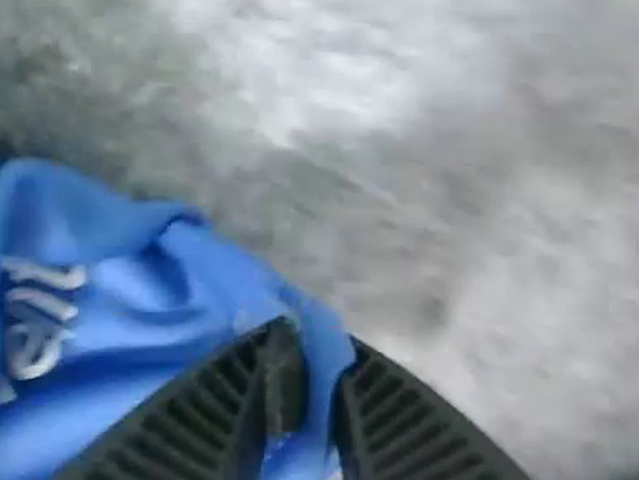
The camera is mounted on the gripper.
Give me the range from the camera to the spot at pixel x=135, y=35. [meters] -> Around 0.147 m
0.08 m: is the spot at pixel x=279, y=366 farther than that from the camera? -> Yes
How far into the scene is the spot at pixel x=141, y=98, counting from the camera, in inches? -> Around 6.0 in
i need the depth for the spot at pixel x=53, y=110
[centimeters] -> Around 15.6 cm
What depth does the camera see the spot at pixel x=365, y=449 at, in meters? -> Around 0.102 m
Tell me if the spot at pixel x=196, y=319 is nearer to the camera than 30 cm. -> Yes
